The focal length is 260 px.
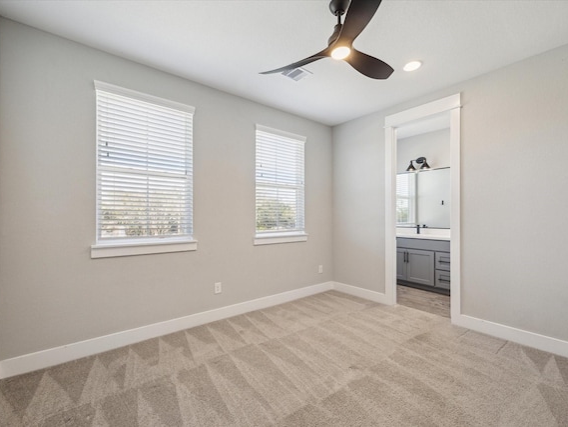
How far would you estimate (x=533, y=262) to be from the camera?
2.43 m

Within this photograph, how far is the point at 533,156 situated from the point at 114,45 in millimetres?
3888

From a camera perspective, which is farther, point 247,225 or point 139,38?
point 247,225

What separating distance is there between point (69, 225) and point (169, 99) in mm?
1497

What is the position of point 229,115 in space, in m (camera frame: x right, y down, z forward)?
(-0.66, -1.17, 3.11)

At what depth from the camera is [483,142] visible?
107 inches

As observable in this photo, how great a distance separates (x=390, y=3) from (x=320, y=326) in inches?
113

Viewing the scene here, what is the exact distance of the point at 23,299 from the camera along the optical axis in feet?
6.49

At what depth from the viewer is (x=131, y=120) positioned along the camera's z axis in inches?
97.6

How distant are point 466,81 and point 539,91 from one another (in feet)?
2.10

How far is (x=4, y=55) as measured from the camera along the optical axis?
1938 millimetres

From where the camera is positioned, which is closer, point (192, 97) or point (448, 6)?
point (448, 6)

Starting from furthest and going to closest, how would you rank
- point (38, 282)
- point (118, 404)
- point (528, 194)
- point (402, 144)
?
point (402, 144), point (528, 194), point (38, 282), point (118, 404)

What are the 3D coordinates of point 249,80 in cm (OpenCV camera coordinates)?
(-38, -143, 282)

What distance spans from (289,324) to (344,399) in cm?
121

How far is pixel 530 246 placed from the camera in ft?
8.03

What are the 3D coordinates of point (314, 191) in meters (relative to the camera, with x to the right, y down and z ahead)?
(0.48, -0.34, 4.07)

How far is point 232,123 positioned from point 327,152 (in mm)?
1755

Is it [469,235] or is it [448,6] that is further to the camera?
[469,235]

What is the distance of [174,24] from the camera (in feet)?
6.56

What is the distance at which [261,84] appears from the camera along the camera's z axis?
290 centimetres

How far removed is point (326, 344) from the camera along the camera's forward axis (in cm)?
244

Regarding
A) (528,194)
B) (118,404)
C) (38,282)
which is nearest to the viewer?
(118,404)
